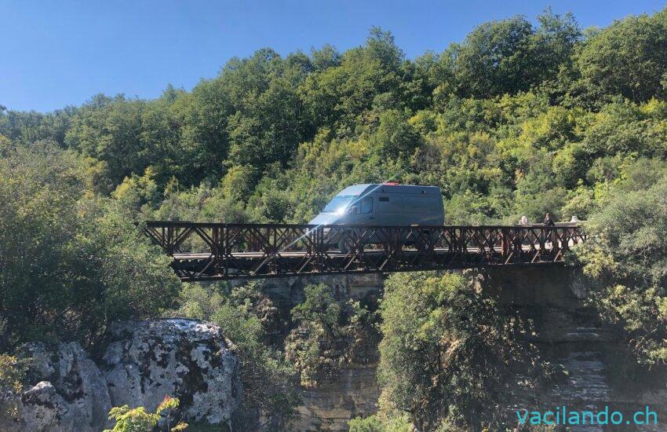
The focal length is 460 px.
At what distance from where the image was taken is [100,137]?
153ft

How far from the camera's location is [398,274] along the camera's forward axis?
2241cm

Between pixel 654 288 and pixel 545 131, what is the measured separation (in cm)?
1862

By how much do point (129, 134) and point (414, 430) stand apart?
39.7 metres

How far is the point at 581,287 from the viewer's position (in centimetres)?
1728

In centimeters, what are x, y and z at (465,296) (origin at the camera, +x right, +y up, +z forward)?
(570, -347, 1977)

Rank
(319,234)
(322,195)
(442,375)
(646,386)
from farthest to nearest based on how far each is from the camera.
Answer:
1. (322,195)
2. (442,375)
3. (646,386)
4. (319,234)

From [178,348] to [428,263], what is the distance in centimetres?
801

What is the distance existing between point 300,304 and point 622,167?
770 inches

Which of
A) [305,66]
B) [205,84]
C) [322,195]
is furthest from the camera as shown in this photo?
[305,66]

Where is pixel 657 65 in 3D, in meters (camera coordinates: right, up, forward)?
(22.97, 10.64, 32.47)

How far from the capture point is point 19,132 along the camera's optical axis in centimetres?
5612

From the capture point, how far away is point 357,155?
120ft

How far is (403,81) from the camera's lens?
45812mm

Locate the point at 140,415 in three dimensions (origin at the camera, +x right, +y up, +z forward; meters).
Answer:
(-2.21, -2.28, 5.24)

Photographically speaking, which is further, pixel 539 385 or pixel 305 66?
pixel 305 66

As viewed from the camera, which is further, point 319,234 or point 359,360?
point 359,360

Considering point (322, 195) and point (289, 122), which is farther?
point (289, 122)

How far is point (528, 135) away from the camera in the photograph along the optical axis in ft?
106

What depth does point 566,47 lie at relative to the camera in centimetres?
4144

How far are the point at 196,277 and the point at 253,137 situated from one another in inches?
1298

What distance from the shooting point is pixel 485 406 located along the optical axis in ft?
60.9

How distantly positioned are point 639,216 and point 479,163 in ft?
56.1
